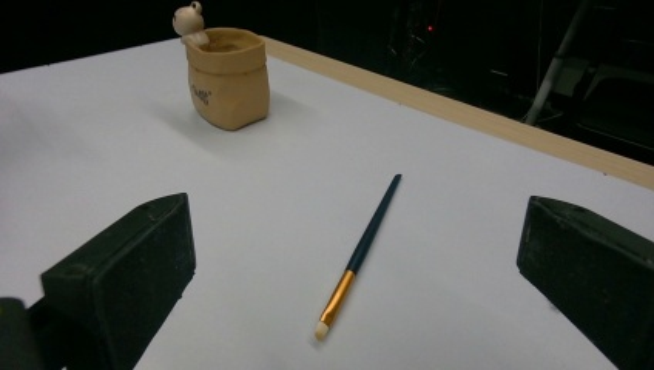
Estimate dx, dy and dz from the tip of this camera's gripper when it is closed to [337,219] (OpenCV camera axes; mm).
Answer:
(-1, 18, 126)

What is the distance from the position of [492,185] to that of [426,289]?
12.2cm

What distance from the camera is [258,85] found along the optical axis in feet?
1.045

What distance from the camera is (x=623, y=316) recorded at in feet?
0.213

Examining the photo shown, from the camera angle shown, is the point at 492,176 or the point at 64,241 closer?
the point at 64,241

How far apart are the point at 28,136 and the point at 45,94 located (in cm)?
10.1

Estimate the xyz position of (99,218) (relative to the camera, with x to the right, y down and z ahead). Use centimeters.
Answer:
(-16.1, 2.4, 23.6)

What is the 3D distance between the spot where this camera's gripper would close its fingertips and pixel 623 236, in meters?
0.068

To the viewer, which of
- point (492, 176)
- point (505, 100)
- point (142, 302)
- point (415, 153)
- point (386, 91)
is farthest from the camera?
point (505, 100)

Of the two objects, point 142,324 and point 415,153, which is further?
point 415,153

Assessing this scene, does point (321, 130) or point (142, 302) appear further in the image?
point (321, 130)

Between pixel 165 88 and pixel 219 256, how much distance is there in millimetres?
284

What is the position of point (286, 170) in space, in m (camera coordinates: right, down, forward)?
(-0.034, -0.012, 0.282)

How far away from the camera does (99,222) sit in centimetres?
23.2

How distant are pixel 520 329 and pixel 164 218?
187 mm

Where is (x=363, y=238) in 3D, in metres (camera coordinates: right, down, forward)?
(0.024, 0.035, 0.219)

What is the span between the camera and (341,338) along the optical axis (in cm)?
17.2

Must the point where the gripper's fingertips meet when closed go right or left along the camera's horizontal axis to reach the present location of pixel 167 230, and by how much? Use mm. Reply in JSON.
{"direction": "left", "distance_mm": 43}

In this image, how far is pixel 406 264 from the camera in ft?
0.685

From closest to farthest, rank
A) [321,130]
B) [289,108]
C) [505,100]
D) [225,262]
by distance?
[225,262] < [321,130] < [289,108] < [505,100]

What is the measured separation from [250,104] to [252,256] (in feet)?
0.550

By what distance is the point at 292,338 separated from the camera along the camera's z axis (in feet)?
0.564

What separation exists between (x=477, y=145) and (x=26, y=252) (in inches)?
14.06

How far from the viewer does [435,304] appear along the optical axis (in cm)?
18.8

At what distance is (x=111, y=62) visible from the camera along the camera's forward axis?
1.536ft

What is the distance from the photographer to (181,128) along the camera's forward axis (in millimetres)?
332

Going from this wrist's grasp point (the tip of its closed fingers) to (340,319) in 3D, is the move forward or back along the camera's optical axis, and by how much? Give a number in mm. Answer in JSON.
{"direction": "forward", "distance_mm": 68}
